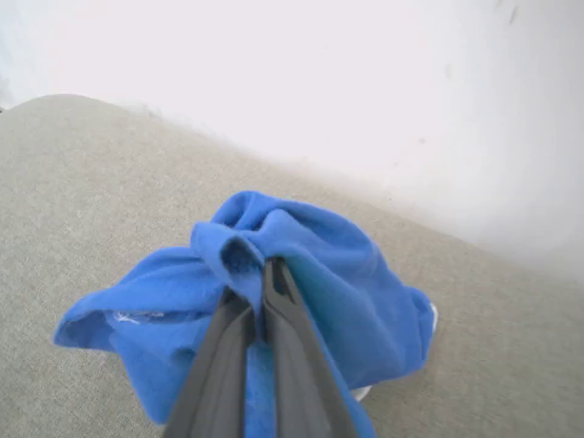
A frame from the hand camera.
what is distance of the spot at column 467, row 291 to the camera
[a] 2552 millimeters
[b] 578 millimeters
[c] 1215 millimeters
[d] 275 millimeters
[d]
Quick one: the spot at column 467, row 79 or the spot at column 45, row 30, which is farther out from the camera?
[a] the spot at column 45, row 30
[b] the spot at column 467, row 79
[a]
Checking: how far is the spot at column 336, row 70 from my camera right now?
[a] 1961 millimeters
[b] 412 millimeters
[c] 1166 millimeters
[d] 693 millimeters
[b]
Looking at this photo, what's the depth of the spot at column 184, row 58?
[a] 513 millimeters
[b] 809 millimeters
[a]
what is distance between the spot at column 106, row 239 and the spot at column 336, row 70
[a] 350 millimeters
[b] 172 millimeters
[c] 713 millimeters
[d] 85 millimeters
[a]
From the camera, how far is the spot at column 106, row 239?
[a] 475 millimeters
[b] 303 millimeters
[b]
